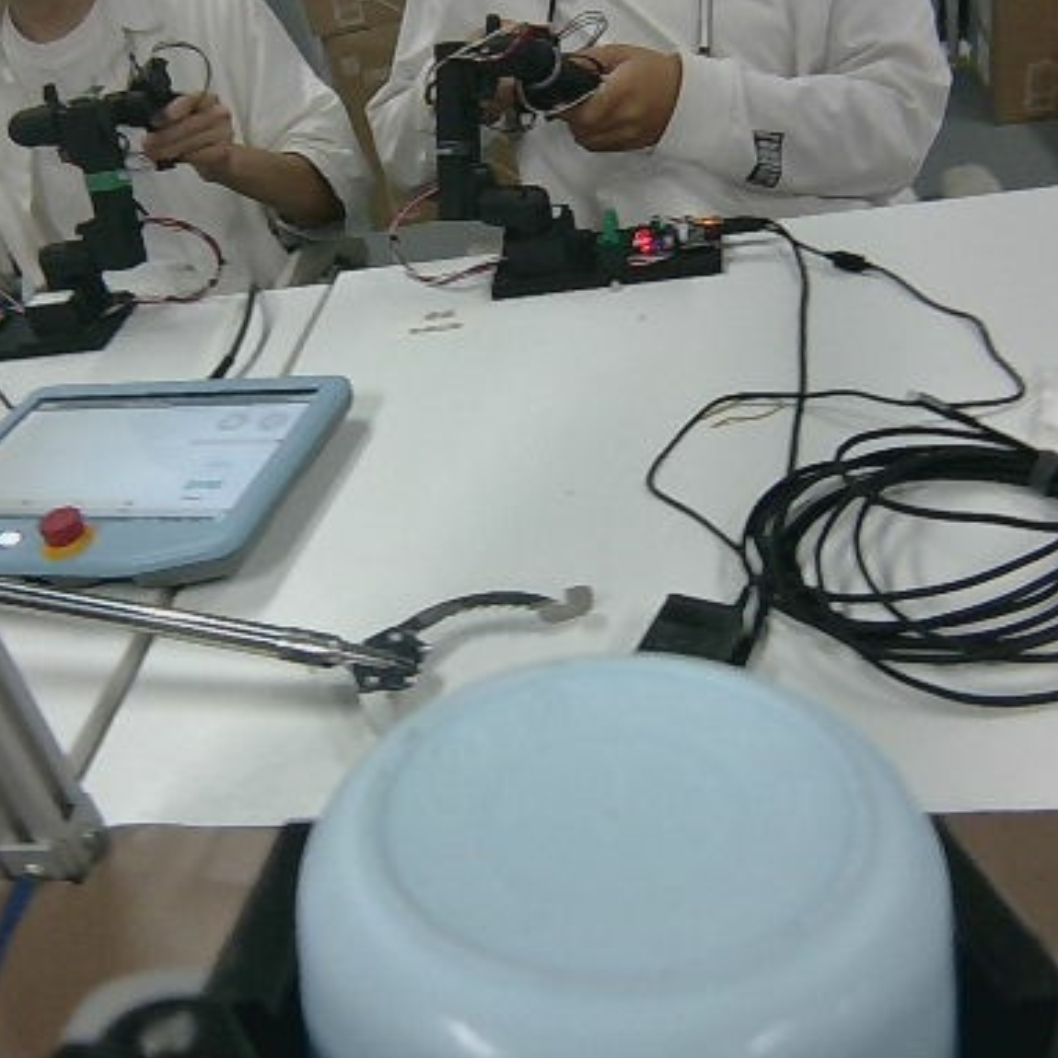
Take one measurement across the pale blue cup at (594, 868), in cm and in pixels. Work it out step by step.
Actual size: about 5.9 cm
Opposite edges: (305, 868), (943, 868)
Size in the image = 943 - 305 = 638 px
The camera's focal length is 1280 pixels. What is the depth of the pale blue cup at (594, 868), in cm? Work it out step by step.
Distance = focal length * actual size / size in the image = 1280 * 5.9 / 638 = 11.8 cm
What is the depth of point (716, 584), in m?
0.756
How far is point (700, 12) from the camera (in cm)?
133.5
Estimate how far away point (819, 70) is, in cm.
134.3
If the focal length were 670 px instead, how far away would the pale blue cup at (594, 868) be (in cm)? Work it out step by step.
Distance = focal length * actual size / size in the image = 670 * 5.9 / 638 = 6.2 cm
